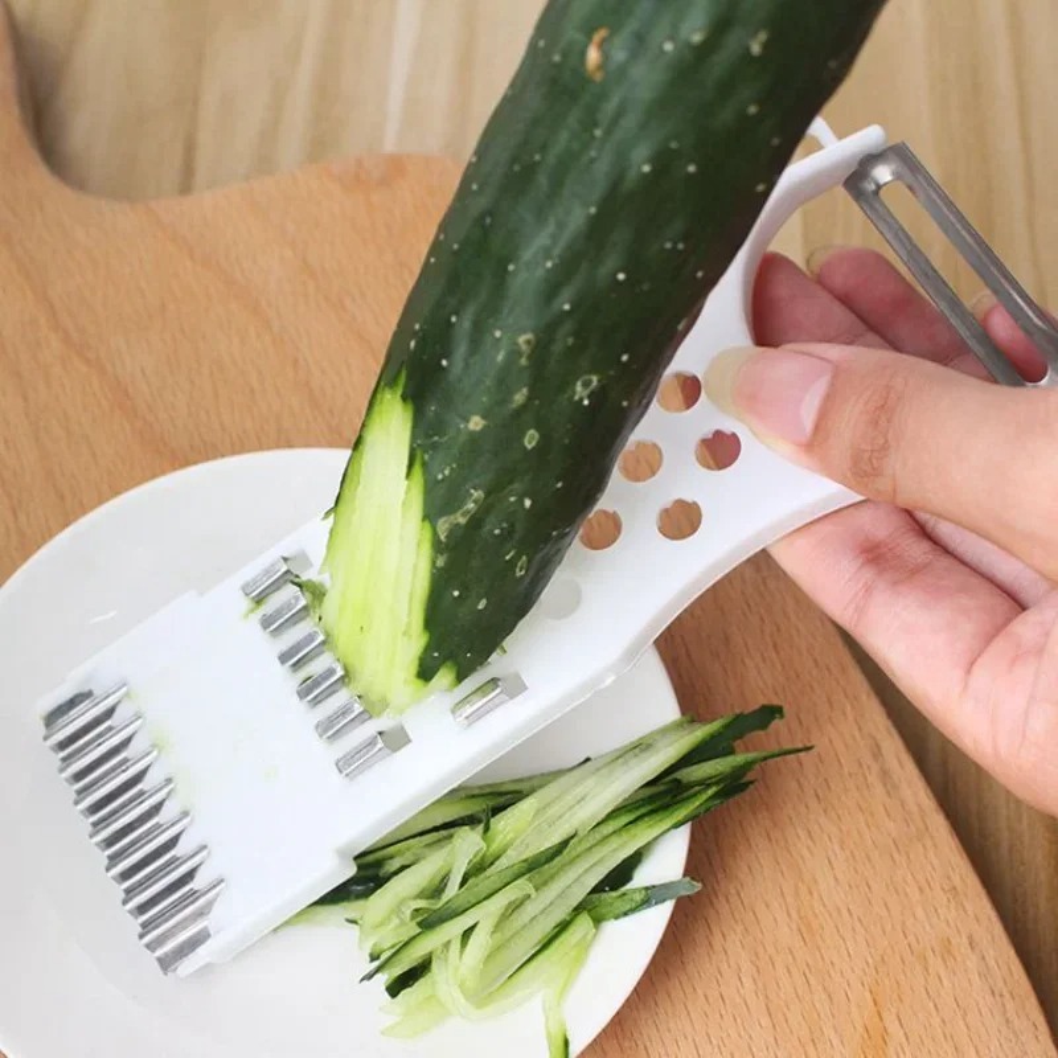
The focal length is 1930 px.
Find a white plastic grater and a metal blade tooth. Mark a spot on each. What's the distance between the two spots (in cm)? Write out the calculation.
White plastic grater: at (282, 725), depth: about 34.1 cm
Metal blade tooth: at (164, 882), depth: about 33.5 cm
Gap in the image plane: about 3.3 cm
Depth gap = 34.1 - 33.5 = 0.6 cm
Distance = sqrt(gap in the image plane^2 + depth gap^2) = sqrt(3.3^2 + 0.6^2) = 3.4 cm
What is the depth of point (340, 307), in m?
0.403
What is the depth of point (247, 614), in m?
0.347
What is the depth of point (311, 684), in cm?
34.2
